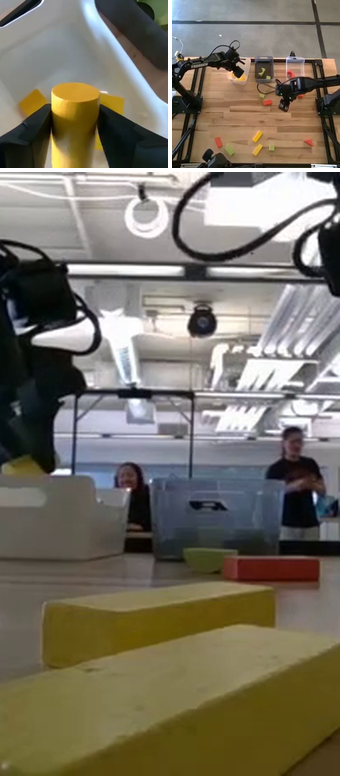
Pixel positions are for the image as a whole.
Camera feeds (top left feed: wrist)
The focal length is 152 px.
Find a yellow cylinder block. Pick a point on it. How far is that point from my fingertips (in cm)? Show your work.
Where the fingertips would meet: pixel (76, 111), depth ≈ 11.0 cm
Yellow cylinder block: pixel (75, 109), depth ≈ 8.1 cm
Ahead = object depth − fingertip depth = 8.1 − 11.0 = -2.9 cm
Right of the fingertips ≈ -0.3 cm
Down from the fingertips ≈ -0.6 cm
Total distance = √(ahead² + right² + down²) = √((-2.9)² + (-0.3)² + (-0.6)²) = 3.0 cm
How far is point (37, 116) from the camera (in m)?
0.082
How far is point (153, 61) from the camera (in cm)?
20.5
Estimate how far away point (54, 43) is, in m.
0.206
